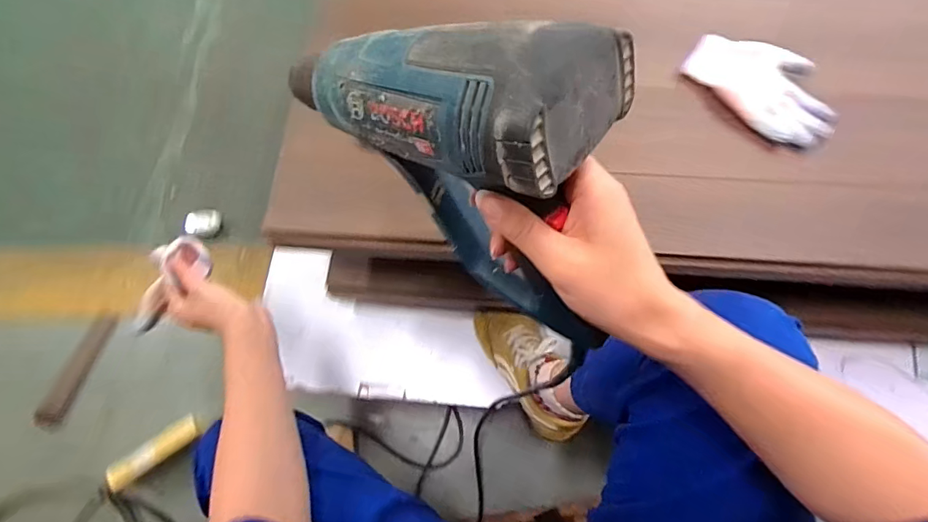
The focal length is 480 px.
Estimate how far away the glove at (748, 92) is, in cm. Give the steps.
Edges: (700, 38), (832, 134)
Physical size ≈ 21.5 cm
Size in pixels = √((832 − 700)² + (134 − 38)²) = 163 px
Distance = focal length × physical size / size in pixels = 480 × 21.5 / 163 = 63.3 cm
